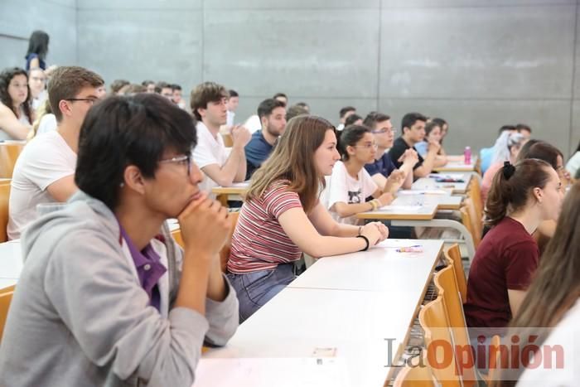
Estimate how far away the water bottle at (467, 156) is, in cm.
889.8
